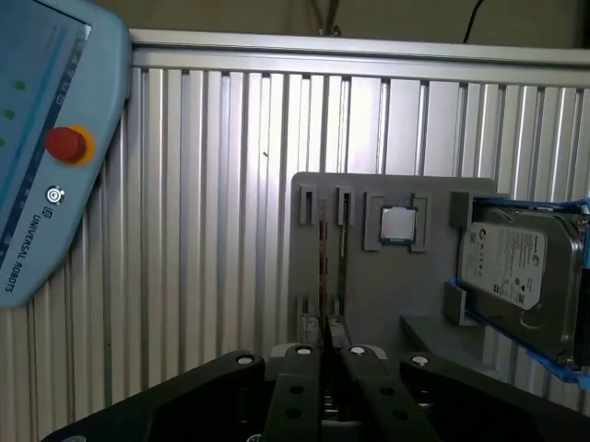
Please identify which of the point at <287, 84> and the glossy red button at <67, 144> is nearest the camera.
The glossy red button at <67, 144>.
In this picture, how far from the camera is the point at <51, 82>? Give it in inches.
About 12.7 inches.
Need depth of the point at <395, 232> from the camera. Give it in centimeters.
About 35.3 centimeters.
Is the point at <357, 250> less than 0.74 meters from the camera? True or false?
True.
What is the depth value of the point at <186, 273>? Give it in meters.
About 0.373 meters.
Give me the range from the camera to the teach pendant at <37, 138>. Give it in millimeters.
About 327 millimeters.
